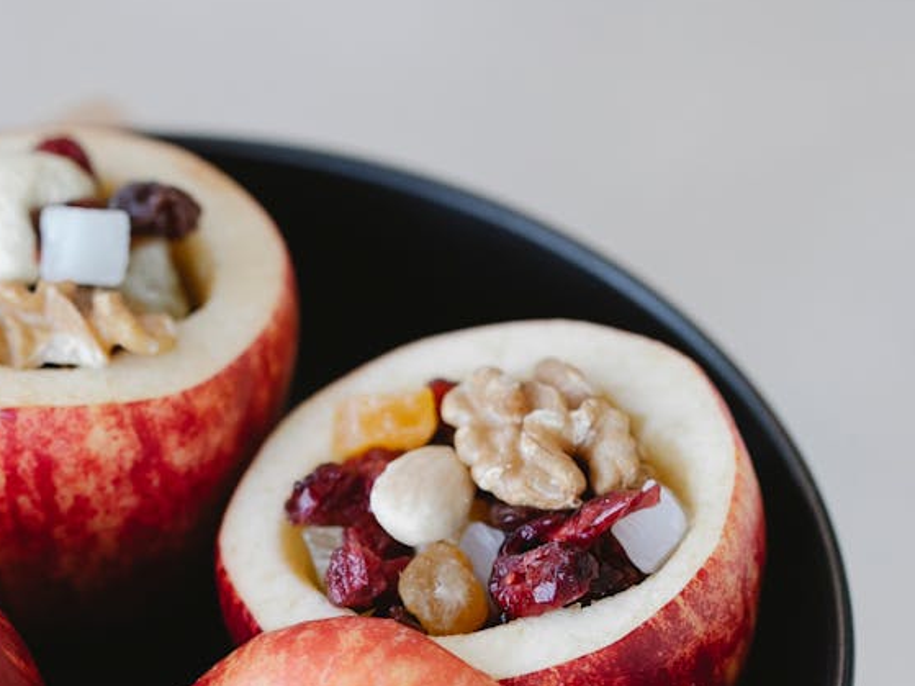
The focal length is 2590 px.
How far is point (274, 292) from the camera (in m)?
0.401
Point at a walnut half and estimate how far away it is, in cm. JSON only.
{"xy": [59, 324], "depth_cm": 38.1}
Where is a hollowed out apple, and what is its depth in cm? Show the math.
Pixel: (568, 652)
Endpoints: (259, 457), (755, 613)
Size in pixels = √((755 − 259)² + (613 − 457)²) = 520 px
True size ≈ 7.2 cm
Depth = focal length × true size / size in pixels = 2590 × 7.2 / 520 = 35.9 cm
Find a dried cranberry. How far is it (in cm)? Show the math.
Pixel: (338, 488)
Endpoints: (288, 518), (396, 452)
Size in pixels = √((396 − 288)² + (518 − 452)²) = 127 px
True size ≈ 1.8 cm
Depth = focal length × true size / size in pixels = 2590 × 1.8 / 127 = 36.7 cm
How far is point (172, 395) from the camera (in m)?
0.381
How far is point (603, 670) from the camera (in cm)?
34.6
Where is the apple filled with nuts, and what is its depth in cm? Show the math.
Pixel: (524, 528)
Endpoints: (259, 454), (755, 593)
Size in pixels = √((755 − 259)² + (593 − 454)²) = 515 px
True size ≈ 7.2 cm
Depth = focal length × true size / size in pixels = 2590 × 7.2 / 515 = 36.2 cm
